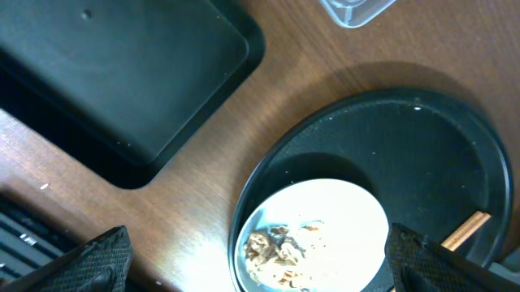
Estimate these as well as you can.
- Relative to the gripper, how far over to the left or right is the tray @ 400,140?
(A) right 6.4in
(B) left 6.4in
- A
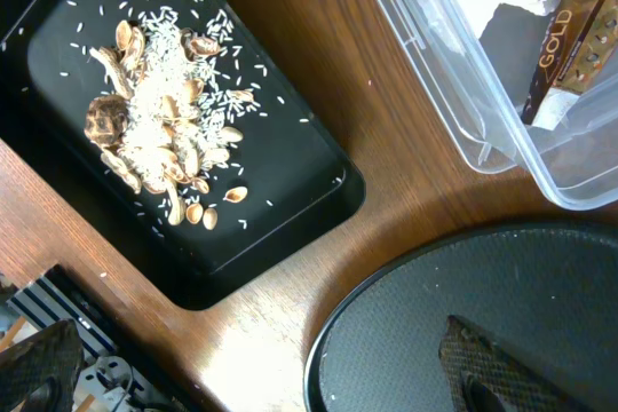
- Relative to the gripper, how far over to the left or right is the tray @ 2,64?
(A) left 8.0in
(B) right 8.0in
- A
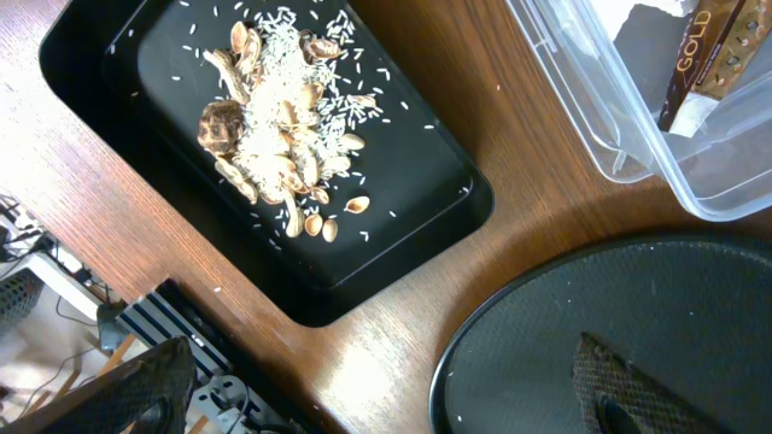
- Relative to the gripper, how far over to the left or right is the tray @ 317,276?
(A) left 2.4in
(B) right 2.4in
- A
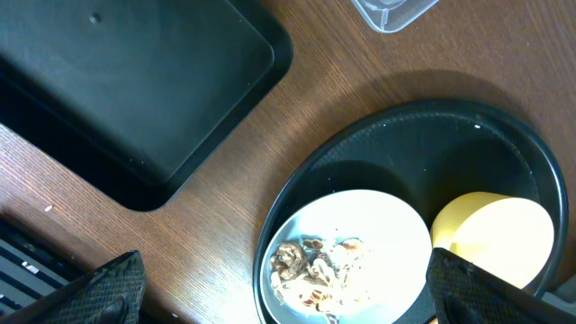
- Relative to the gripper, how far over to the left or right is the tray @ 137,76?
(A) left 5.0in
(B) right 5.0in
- A
